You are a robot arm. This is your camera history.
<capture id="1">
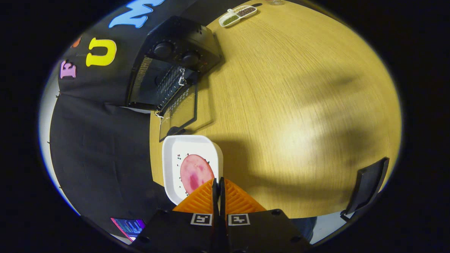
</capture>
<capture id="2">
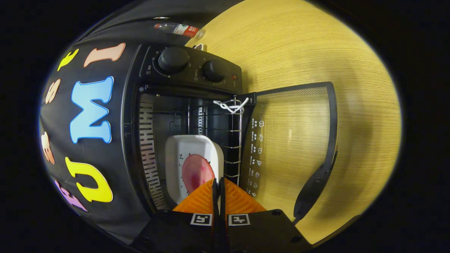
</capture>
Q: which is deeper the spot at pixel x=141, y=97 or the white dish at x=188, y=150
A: Between the spot at pixel x=141, y=97 and the white dish at x=188, y=150, the object deeper in the scene is the white dish at x=188, y=150.
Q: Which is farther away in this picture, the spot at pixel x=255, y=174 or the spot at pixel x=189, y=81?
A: Between the spot at pixel x=255, y=174 and the spot at pixel x=189, y=81, the more distant from the lens is the spot at pixel x=255, y=174.
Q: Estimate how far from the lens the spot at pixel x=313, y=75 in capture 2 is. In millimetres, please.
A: The spot at pixel x=313, y=75 in capture 2 appears at a camera distance of 129 mm.
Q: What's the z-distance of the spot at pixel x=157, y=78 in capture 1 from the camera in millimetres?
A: Judging by eye, the spot at pixel x=157, y=78 in capture 1 is 455 mm from the camera.
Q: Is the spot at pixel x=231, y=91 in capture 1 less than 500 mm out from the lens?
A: yes
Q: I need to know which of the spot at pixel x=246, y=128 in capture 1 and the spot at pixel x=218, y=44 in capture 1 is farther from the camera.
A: In terms of distance to the camera, between the spot at pixel x=246, y=128 in capture 1 and the spot at pixel x=218, y=44 in capture 1 the larger belongs to the spot at pixel x=218, y=44 in capture 1.
